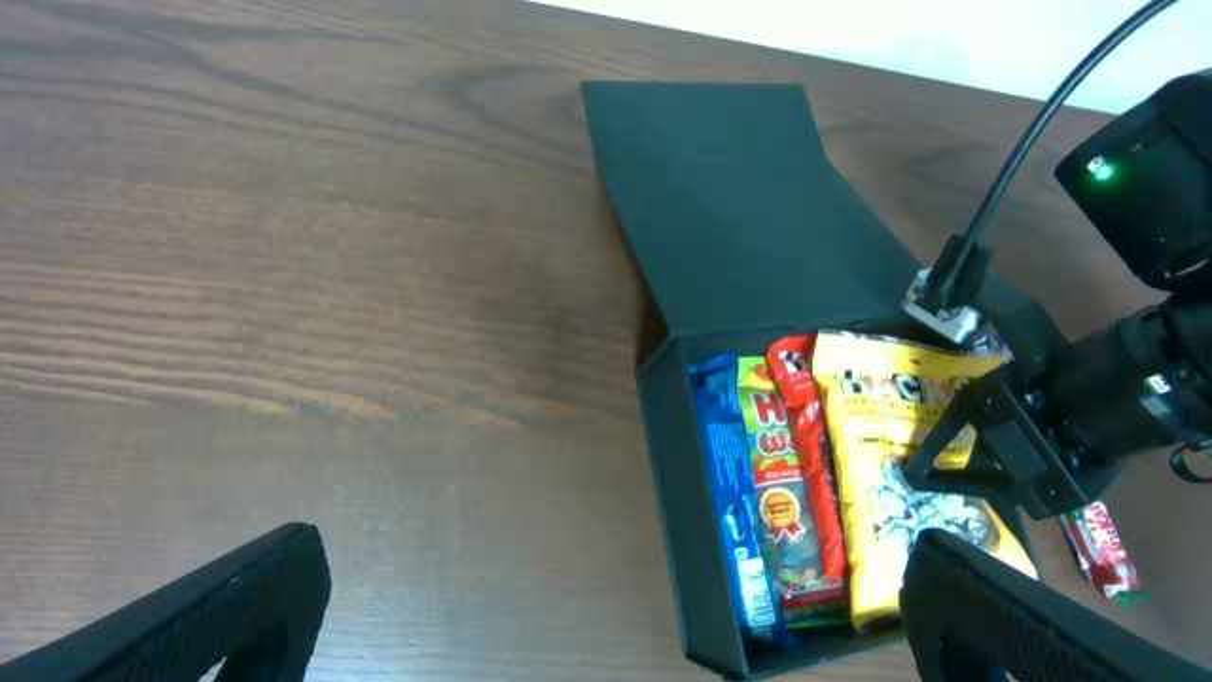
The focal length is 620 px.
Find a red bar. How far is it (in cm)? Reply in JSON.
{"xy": [1097, 546], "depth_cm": 43.3}
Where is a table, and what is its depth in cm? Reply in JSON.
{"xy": [606, 635], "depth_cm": 36.6}
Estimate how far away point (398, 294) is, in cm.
40.2
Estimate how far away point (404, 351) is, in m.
0.391
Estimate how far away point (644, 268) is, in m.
0.384
